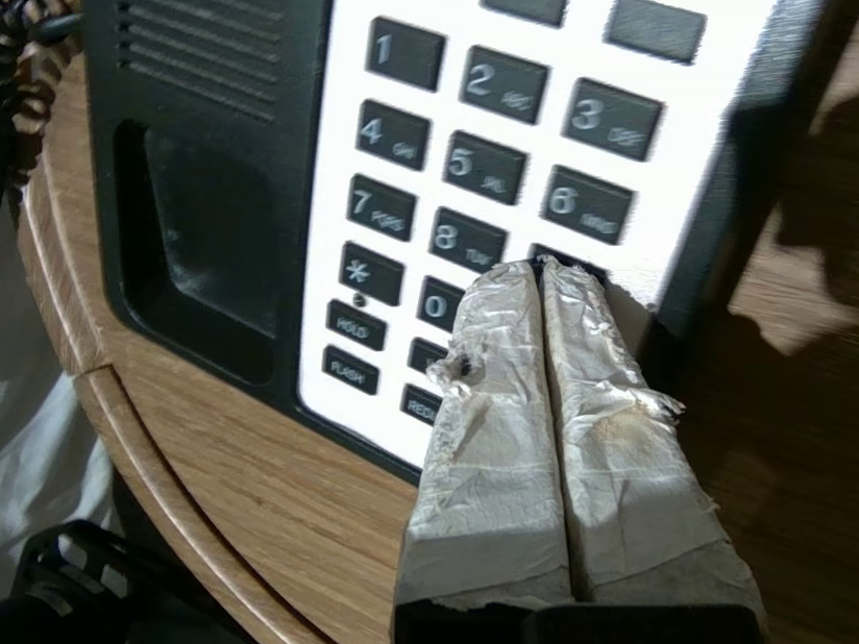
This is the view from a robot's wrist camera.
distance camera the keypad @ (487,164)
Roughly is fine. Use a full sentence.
Seen from the camera, the keypad @ (487,164) lies at a depth of 12 cm.
